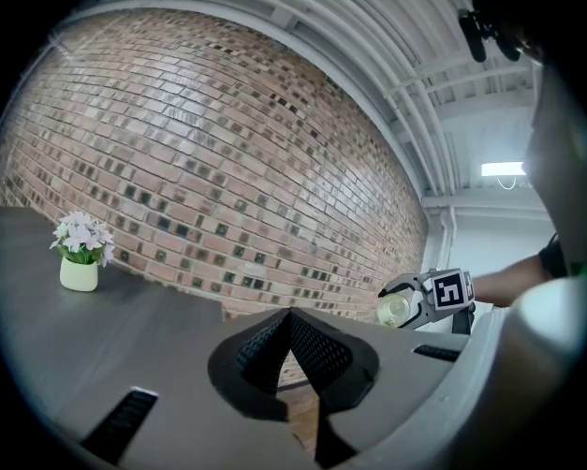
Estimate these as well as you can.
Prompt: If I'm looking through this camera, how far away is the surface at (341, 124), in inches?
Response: Close to 31.1 inches.

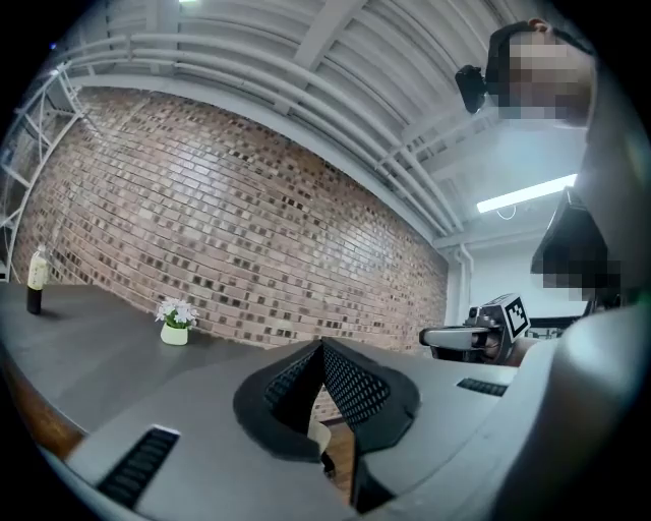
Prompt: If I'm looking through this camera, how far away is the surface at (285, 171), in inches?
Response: Close to 43.3 inches.

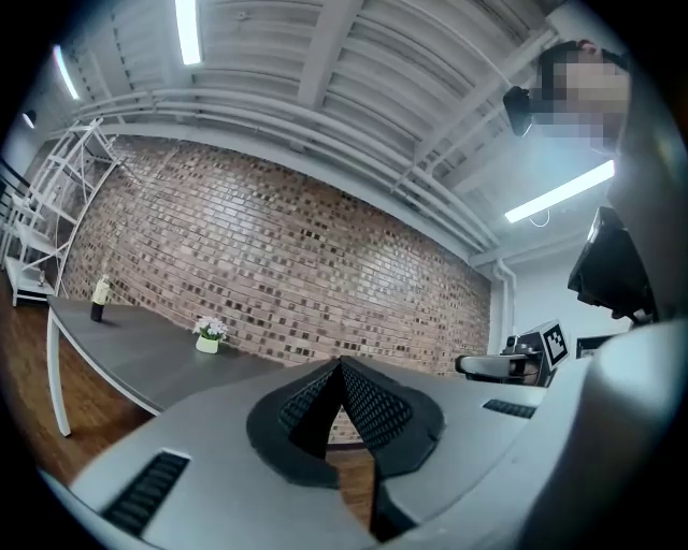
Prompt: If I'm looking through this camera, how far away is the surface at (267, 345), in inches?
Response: Close to 40.8 inches.

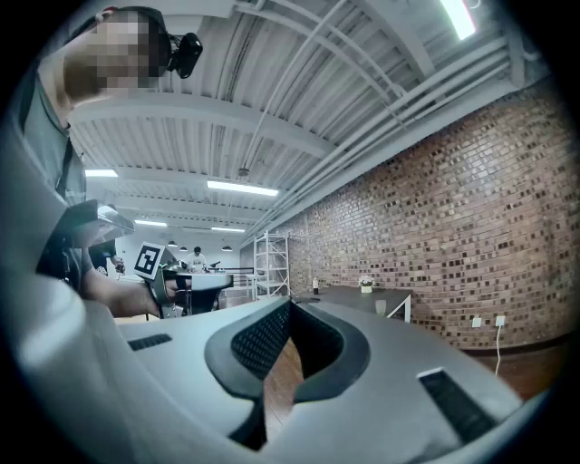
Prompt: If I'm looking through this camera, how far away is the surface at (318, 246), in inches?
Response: Close to 102.4 inches.

